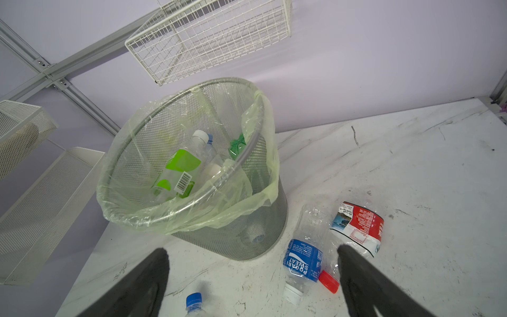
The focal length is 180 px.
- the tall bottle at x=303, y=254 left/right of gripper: right
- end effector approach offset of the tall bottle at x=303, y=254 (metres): 0.14
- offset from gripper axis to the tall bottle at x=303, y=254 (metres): right by 0.09, then down by 0.20
